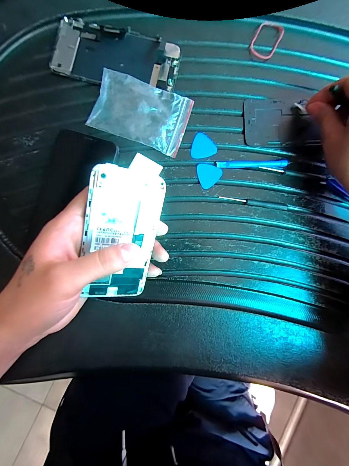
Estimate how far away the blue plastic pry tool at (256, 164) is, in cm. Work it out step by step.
Edges: (215, 164), (289, 164)
Actual span across the view ≈ 8.7 cm
Span in the image = 289 - 215 = 74 px
Focal length ≈ 210 px
Distance from the camera = focal length × actual span / span in the image = 210 × 8.7 / 74 = 24.7 cm
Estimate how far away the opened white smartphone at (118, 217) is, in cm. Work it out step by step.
Edges: (137, 153), (117, 297)
Actual span across the view ≈ 12.7 cm
Span in the image = √((137 - 117)² + (297 - 153)²) = 145 px
Distance from the camera = focal length × actual span / span in the image = 210 × 12.7 / 145 = 18.4 cm
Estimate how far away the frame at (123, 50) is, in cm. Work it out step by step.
Edges: (55, 44), (178, 70)
Actual span across the view ≈ 15.0 cm
Span in the image = √((178 - 55)² + (70 - 44)²) = 126 px
Distance from the camera = focal length × actual span / span in the image = 210 × 15.0 / 126 = 25.0 cm
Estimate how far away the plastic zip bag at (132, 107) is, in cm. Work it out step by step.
Edges: (98, 96), (185, 129)
Actual span across the view ≈ 10.8 cm
Span in the image = √((185 - 98)² + (129 - 96)²) = 93 px
Distance from the camera = focal length × actual span / span in the image = 210 × 10.8 / 93 = 24.4 cm
